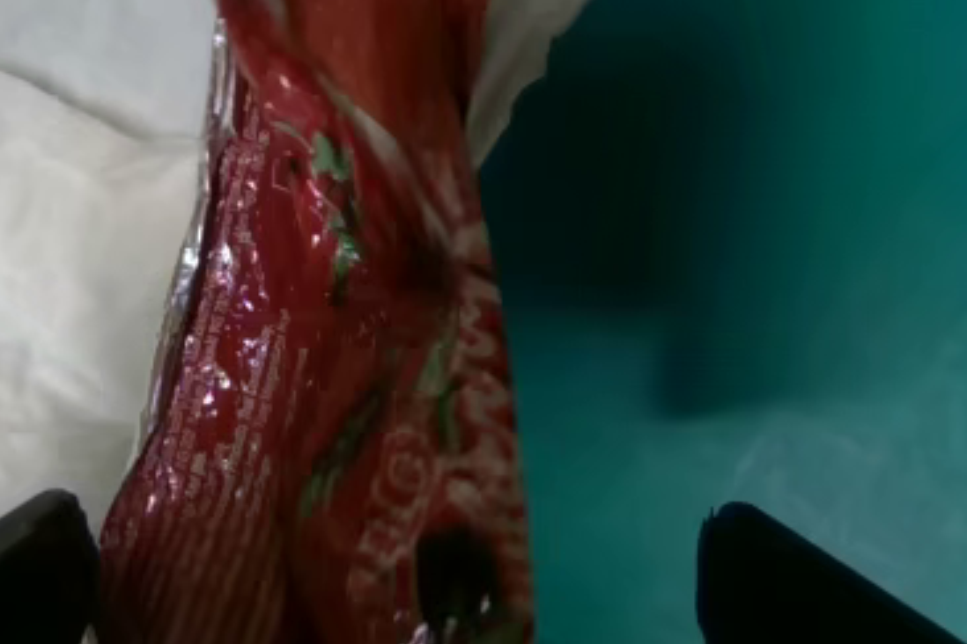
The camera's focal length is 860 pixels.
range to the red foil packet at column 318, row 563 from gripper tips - 2.1 centimetres
